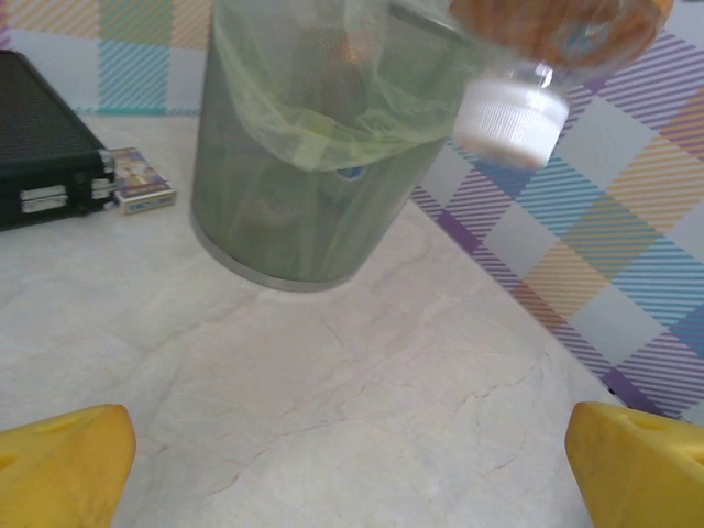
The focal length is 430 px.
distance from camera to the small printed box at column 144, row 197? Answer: 44.1 cm
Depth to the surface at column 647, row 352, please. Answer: 57.1 cm
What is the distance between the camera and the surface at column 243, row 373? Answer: 36.4 cm
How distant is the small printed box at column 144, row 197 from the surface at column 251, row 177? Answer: 15.3 cm
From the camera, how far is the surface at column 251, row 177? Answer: 35.7 cm
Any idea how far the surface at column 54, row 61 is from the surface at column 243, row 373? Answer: 43.8 cm
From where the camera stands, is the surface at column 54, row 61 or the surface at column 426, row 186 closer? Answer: The surface at column 54, row 61
